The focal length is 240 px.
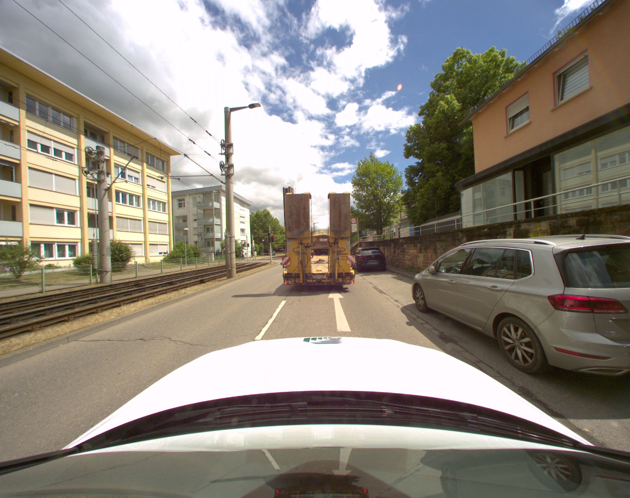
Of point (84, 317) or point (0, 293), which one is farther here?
point (0, 293)

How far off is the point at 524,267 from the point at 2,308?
47.6ft

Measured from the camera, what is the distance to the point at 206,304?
6.77m

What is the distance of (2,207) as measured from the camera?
16.2 m

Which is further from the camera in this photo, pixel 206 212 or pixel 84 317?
pixel 206 212

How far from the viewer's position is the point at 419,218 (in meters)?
17.6

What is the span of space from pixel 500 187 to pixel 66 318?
15822 mm

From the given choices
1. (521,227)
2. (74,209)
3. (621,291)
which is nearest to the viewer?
(621,291)

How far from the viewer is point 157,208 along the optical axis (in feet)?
95.3

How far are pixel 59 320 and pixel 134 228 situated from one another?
23.7 metres

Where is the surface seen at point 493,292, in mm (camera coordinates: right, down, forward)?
(2354, 600, 3188)

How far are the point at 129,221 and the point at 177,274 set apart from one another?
1218 centimetres

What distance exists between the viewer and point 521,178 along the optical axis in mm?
9637

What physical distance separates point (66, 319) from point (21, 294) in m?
7.11

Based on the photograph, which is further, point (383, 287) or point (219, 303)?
point (383, 287)

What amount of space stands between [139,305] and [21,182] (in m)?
18.9

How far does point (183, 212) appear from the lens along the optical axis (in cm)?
4770

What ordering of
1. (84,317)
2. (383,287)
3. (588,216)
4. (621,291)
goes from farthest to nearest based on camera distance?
(383,287)
(84,317)
(588,216)
(621,291)

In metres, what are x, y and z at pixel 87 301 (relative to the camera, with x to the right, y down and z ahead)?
(-8.06, 1.85, 8.18)

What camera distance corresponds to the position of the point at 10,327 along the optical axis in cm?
570

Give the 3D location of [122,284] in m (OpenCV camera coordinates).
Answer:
(-10.97, 2.02, 13.11)

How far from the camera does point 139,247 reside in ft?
84.5

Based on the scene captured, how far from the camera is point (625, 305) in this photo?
7.39 feet
